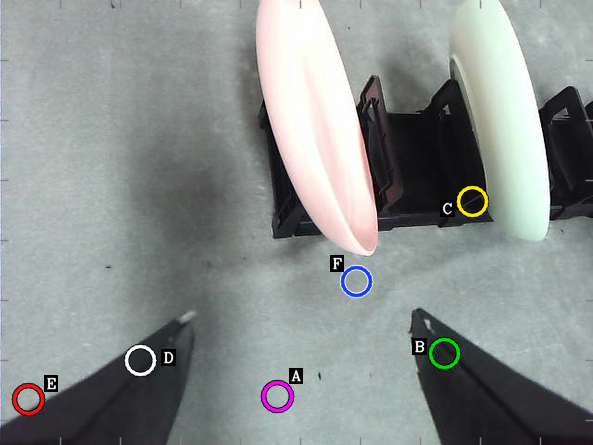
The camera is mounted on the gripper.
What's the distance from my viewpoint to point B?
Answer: Around 0.096 m.
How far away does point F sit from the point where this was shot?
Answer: Around 0.361 m.
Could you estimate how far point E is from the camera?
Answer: I'd estimate 0.275 m.
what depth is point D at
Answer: Its depth is about 0.093 m.
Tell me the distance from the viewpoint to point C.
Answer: Approximately 0.386 m.
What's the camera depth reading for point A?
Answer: Somewhere near 0.315 m.
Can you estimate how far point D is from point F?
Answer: roughly 0.280 m
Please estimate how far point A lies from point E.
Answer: Just about 0.166 m.
